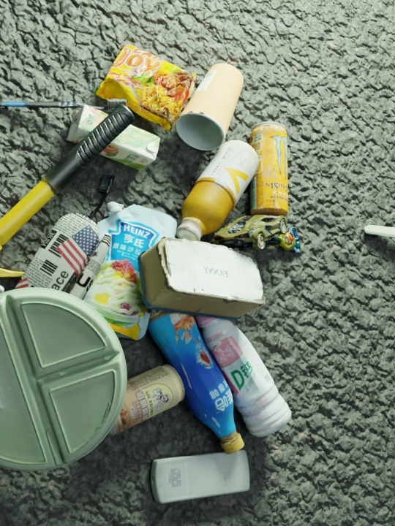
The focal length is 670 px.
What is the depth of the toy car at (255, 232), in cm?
99.0
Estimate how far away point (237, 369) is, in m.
0.93
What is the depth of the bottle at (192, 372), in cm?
93.3
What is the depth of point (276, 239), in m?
1.04
